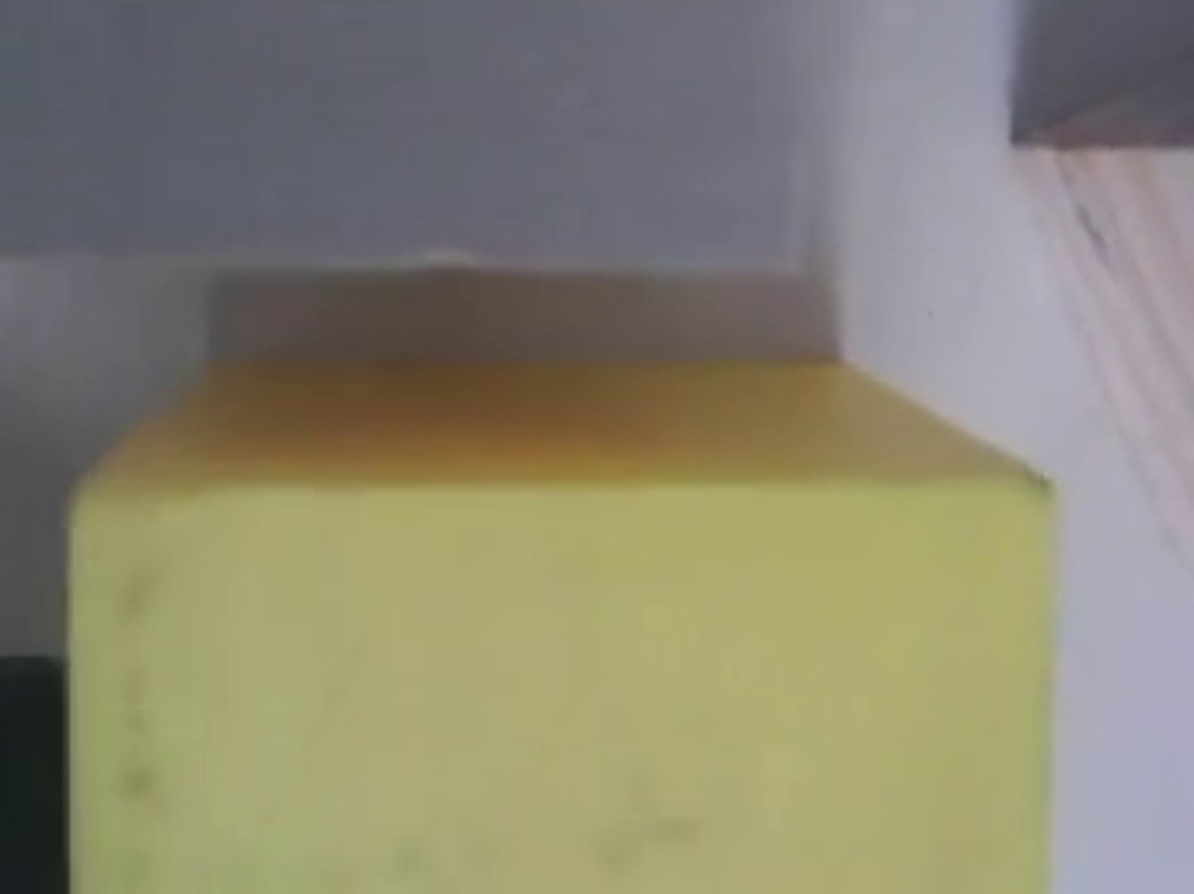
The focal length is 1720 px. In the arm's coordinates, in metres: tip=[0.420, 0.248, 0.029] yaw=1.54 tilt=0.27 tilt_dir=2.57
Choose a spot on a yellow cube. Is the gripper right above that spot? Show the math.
Yellow cube: at (556, 801)
Going straight down, the gripper lands at: (778, 775)
Error right in the image ≈ -0.016 m
Error up in the image ≈ 0.004 m
Image right, in the arm's axes = (cos(yaw), sin(yaw)) = (cos(1.54), sin(1.54)) = (0.031, 1.000)
Image up, in the arm's axes = (-sin(yaw), cos(yaw)) = (-1.000, 0.031)
Move = error right * image right + error up * image up = -0.016 * (0.031, 1.000) + 0.004 * (-1.000, 0.031) = (-0.004, -0.016) m
Goal = tip + move = (0.420, 0.248) + (-0.004, -0.016) = (0.416, 0.232) m
Distance to move = sqrt((-0.004)^2 + (-0.016)^2) = 0.016 m
Lined up (within 0.02 m)? 0.016 < 0.02, so yes
